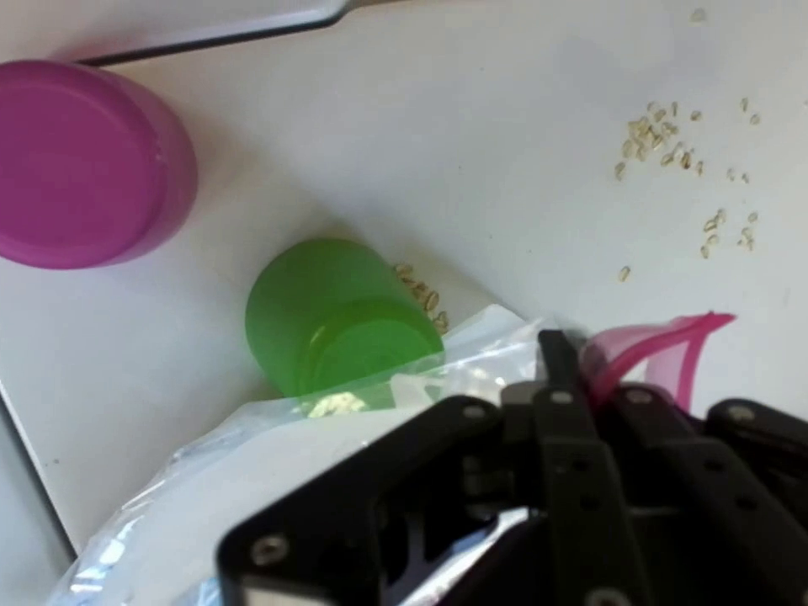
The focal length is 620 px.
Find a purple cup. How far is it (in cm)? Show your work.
Location: (58, 164)
Opposite edges: (61, 61), (61, 269)
Apparent size = 269 − 61 = 208 px
Physical size ≈ 5.7 cm
Depth = focal length × physical size / apparent size = 620 × 5.7 / 208 = 17.0 cm
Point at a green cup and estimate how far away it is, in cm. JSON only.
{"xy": [318, 307], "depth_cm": 21.2}
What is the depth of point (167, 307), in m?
0.268
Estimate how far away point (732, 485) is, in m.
0.092
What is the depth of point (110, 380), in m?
0.267
